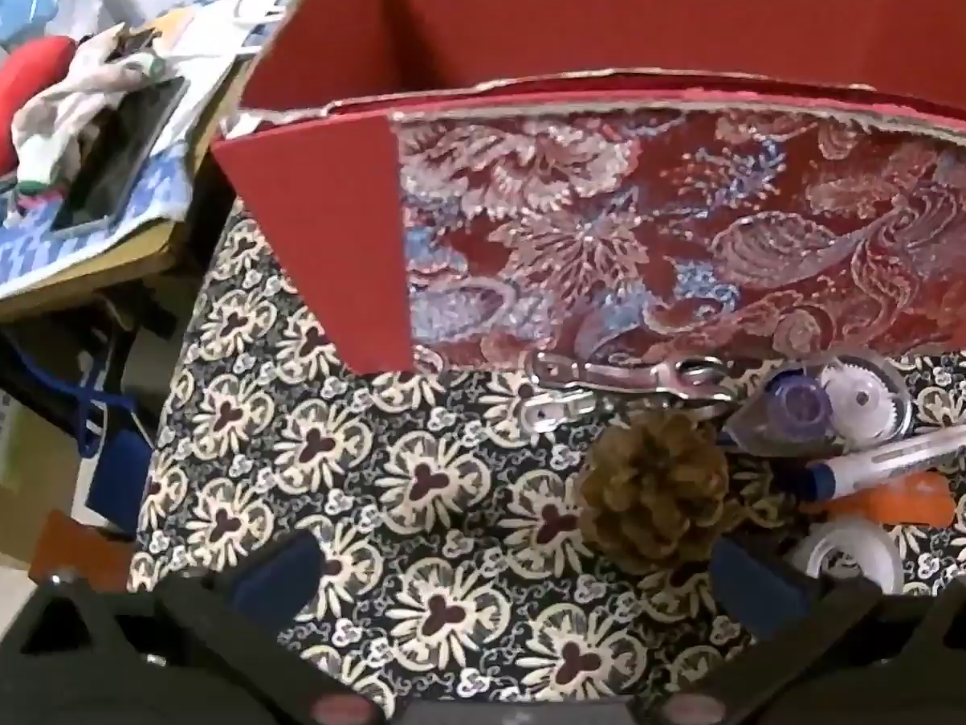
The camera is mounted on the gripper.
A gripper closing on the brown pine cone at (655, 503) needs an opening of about 2.0 inches.
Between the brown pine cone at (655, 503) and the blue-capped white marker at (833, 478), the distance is 2.6 inches.
